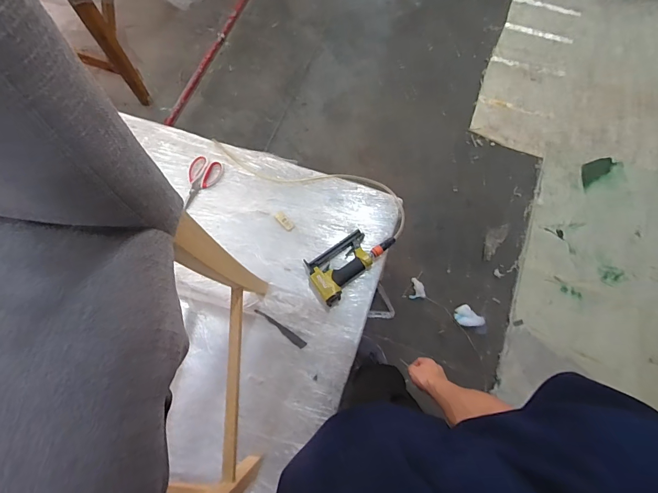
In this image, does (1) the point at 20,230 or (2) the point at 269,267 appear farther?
(2) the point at 269,267

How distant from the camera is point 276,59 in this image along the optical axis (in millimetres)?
2227

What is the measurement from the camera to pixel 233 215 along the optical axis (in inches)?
42.23

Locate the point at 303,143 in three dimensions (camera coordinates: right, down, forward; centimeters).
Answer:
(-13.3, -54.0, 193.4)

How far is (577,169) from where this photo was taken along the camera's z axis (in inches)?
72.29

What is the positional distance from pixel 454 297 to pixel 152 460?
4.871ft

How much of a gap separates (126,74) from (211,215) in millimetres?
1252

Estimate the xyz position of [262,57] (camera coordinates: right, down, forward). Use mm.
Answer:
(-396, -1130, 2217)

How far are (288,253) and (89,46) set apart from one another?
2.07 m

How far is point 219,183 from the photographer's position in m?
1.12

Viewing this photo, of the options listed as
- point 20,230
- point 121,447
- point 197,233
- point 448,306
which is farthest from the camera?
point 448,306

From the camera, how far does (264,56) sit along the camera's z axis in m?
2.22

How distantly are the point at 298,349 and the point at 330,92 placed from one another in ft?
5.45

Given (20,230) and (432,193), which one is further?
(432,193)

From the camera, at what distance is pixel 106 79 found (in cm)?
188.3

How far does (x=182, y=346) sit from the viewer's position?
0.38m

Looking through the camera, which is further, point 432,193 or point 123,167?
point 432,193

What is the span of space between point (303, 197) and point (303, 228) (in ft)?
0.32

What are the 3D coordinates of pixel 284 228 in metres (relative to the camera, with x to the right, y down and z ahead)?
(-0.128, -0.051, 1.072)

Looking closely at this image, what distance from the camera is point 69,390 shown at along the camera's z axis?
0.29 m

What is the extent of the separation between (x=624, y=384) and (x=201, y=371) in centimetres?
165.2

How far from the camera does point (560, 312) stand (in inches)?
63.06

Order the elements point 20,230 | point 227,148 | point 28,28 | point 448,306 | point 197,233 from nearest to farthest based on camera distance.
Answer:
1. point 28,28
2. point 20,230
3. point 197,233
4. point 227,148
5. point 448,306
